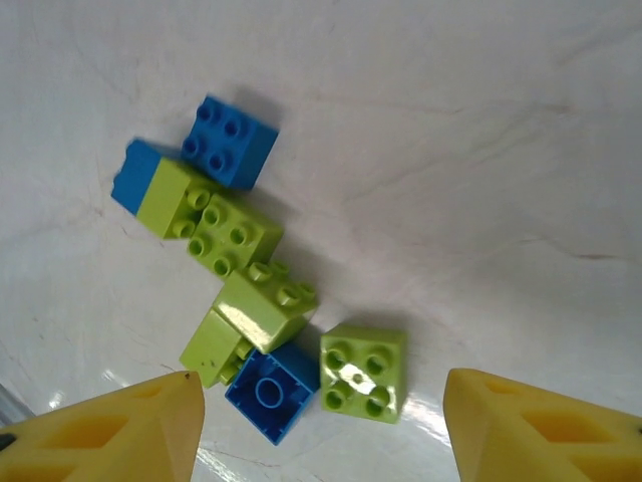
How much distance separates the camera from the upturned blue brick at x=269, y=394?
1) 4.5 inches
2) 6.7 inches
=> 2
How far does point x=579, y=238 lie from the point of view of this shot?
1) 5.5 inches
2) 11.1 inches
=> 1
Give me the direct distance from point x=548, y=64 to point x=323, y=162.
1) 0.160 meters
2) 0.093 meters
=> 2
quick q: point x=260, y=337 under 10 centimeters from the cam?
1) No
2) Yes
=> 1
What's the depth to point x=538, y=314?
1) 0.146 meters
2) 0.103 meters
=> 1
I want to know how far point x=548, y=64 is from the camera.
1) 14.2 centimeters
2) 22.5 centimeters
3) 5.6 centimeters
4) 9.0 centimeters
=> 1
